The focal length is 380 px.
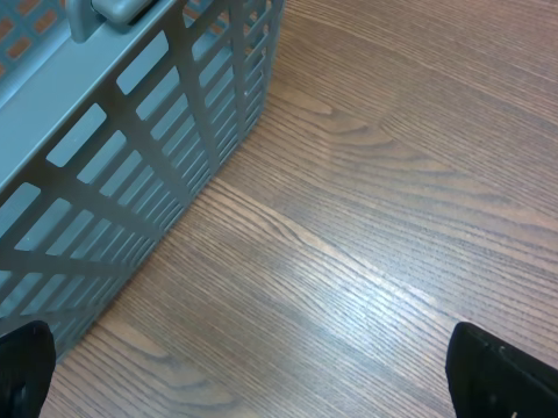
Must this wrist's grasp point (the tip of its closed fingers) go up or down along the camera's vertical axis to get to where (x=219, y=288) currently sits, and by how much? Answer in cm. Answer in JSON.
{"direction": "down", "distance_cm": 4.0}

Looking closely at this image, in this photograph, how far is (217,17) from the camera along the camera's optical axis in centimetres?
16.3

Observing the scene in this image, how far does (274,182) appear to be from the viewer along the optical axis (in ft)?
1.22

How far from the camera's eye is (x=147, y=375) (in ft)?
1.07

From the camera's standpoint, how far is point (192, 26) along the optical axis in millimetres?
148

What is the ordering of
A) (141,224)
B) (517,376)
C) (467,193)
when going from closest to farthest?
(517,376) < (141,224) < (467,193)

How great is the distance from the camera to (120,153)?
161 millimetres

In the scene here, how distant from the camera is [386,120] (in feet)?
1.27

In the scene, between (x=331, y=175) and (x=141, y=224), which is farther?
(x=331, y=175)

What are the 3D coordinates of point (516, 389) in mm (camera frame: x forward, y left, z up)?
(71, -42, -33)

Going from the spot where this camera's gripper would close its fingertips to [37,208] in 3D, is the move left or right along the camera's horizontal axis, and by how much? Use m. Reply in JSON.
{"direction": "left", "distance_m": 0.081}

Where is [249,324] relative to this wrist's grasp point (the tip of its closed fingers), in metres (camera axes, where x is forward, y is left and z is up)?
(0.244, 0.017, -0.070)

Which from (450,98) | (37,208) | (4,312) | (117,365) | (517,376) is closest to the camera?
(517,376)

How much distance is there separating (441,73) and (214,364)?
36.3 cm

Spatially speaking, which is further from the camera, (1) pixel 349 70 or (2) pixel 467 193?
(1) pixel 349 70

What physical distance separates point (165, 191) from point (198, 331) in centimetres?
15.7

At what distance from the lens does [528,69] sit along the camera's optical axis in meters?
0.41

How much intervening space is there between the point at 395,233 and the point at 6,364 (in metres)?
0.33

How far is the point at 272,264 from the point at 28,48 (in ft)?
1.05

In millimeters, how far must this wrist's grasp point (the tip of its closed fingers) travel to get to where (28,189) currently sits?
93

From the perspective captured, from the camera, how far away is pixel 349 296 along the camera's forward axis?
347mm

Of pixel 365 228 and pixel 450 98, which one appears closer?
pixel 365 228

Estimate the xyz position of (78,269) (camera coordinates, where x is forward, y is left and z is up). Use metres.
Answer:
(0.200, 0.111, -0.034)

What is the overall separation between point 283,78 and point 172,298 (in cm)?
25.0

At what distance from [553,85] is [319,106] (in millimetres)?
234

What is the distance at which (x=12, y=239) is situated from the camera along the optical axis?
5.22 inches

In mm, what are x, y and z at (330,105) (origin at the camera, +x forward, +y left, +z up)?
(392, -52, 106)
